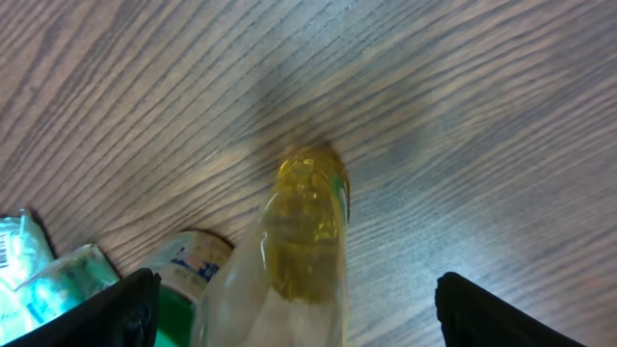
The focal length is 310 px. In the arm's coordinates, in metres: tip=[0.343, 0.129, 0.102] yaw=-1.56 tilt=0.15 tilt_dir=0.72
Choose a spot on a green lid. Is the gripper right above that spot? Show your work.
Green lid: pixel (174, 305)
Spot straight below the gripper: (321, 186)
Error right in the image ≈ -0.070 m
Error up in the image ≈ -0.049 m
Image right, in the arm's axes = (cos(yaw), sin(yaw)) = (cos(-1.56), sin(-1.56)) = (0.011, -1.000)
Image up, in the arm's axes = (-sin(yaw), cos(yaw)) = (1.000, 0.011)
Move = error right × image right + error up × image up = -0.070 × (0.011, -1.000) + (-0.049) × (1.000, 0.011) = (-0.050, 0.069) m
New position = tip + move = (0.343, 0.129) + (-0.050, 0.069) = (0.293, 0.198) m
Length of the move = √((-0.050)² + 0.069²) = 0.085 m
Lined up (within 0.02 m)? 0.085 ≥ 0.02, so no
